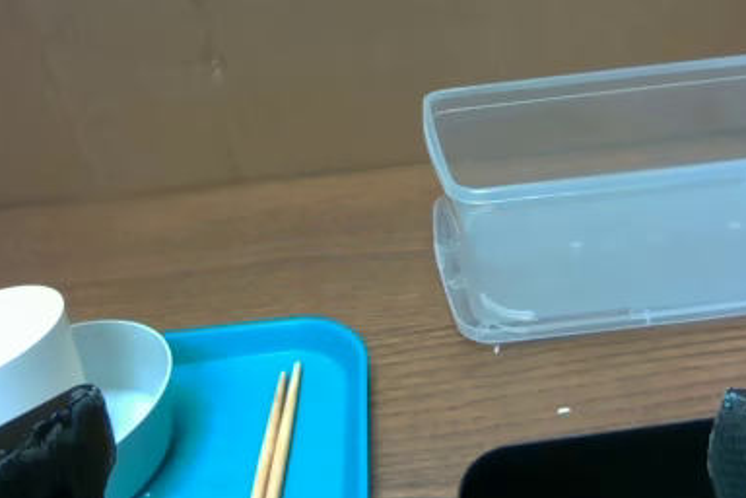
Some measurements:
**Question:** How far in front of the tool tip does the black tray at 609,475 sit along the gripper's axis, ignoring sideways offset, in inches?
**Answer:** 4.7 inches

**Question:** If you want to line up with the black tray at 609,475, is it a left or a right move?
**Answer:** Right

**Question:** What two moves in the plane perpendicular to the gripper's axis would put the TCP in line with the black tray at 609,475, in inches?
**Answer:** Right by 3.3 inches; down by 5.8 inches

